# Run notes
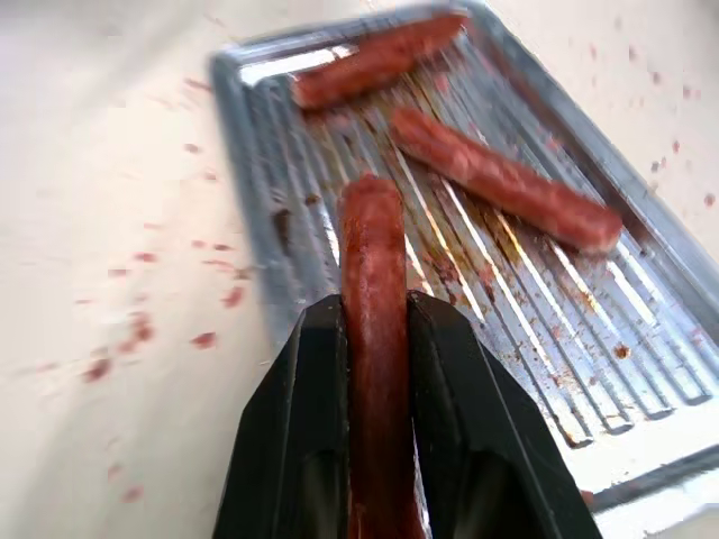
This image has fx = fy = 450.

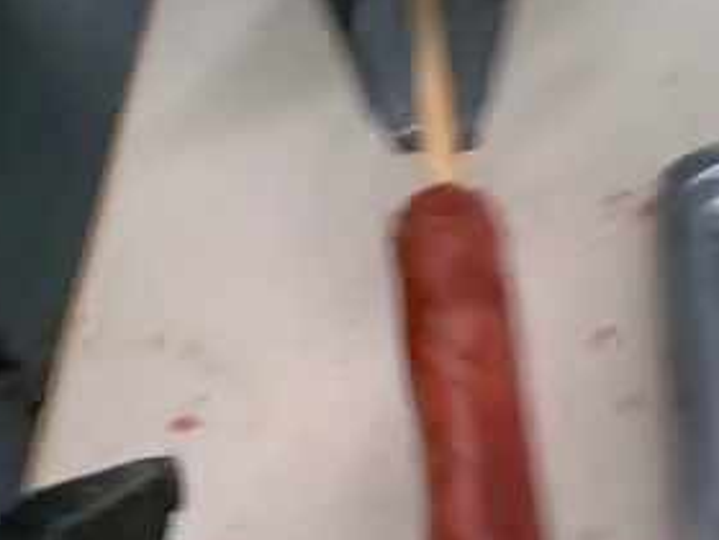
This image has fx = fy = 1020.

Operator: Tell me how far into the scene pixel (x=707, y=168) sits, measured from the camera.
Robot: Roughly 9.6 inches from the viewpoint.
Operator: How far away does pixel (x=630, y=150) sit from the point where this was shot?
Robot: Around 10.5 inches.
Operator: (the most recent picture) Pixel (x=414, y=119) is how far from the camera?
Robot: Around 6.3 inches.
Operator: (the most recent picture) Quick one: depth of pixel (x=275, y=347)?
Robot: It's 10.0 inches away.
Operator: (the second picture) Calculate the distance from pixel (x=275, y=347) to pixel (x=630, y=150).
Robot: Looks like 4.2 inches.
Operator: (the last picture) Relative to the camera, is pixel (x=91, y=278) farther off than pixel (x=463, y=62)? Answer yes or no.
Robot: yes
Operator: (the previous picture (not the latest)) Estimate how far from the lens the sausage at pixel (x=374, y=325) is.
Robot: It's roughly 3.2 inches from the lens.
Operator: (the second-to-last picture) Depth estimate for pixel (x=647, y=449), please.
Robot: Close to 5.2 inches.
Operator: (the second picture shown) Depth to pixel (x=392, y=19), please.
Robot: It's about 6.4 inches away.
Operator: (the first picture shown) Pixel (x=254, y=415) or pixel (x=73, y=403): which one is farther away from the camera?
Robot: I think pixel (x=73, y=403).
